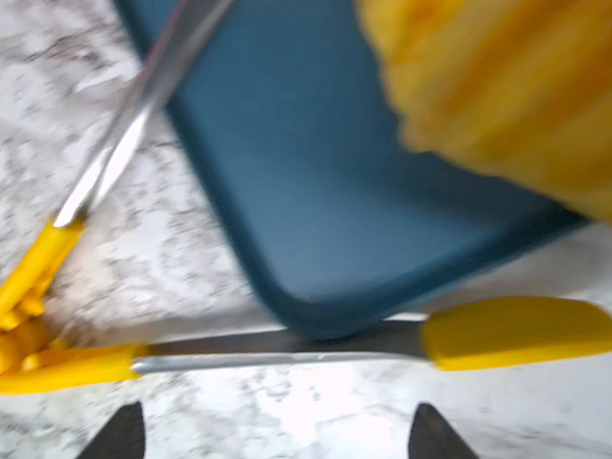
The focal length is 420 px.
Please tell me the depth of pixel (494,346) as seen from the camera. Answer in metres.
0.153 m
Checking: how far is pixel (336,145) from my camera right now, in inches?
7.3 in
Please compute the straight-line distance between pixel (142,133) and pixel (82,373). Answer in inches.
4.4 in
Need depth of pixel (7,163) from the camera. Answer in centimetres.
22.2 cm
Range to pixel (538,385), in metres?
0.185 m
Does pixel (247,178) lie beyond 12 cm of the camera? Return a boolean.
true
